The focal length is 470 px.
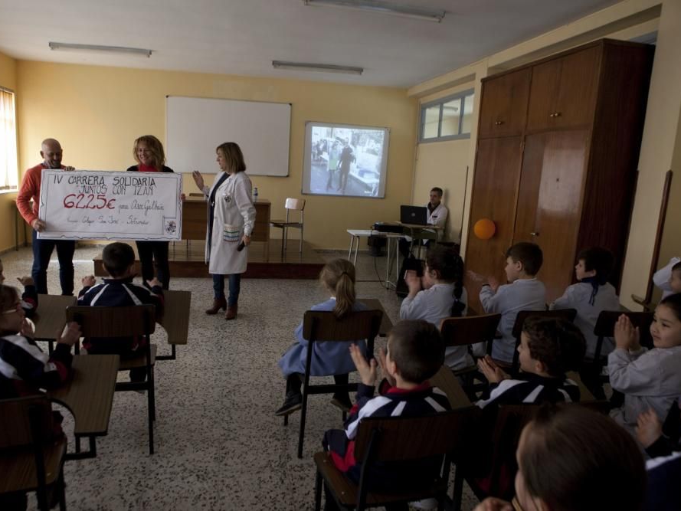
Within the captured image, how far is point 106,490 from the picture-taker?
1.90m

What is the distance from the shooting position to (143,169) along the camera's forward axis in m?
3.44

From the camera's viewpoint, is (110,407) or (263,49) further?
(263,49)

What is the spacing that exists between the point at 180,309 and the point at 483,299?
64.0 inches

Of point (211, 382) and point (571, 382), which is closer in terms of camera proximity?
point (571, 382)

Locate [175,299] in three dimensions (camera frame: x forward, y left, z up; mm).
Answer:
(2374, 842, -226)

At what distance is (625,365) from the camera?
1.86 metres

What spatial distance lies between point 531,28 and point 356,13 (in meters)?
1.71

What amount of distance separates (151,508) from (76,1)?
4.43 metres

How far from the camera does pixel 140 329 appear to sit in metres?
1.97

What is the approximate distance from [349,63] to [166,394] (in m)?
5.14

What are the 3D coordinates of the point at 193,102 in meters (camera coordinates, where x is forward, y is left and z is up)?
(7.51, 2.37, 2.46)

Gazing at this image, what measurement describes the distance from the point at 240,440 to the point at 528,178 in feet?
10.2

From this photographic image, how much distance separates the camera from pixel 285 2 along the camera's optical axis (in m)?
4.09

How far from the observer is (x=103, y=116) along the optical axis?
733 centimetres

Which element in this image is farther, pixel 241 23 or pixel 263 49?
pixel 263 49

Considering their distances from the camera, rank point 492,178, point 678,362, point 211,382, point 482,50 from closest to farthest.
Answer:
1. point 678,362
2. point 211,382
3. point 492,178
4. point 482,50

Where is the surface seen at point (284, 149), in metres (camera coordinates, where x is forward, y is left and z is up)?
(7.94, 0.95, 1.79)

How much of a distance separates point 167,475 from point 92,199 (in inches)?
71.7

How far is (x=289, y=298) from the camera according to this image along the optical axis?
16.7 feet

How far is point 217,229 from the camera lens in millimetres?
3908

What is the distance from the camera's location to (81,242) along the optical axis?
7.63 m

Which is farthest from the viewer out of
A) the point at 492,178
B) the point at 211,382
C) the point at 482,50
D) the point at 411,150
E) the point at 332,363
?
the point at 411,150
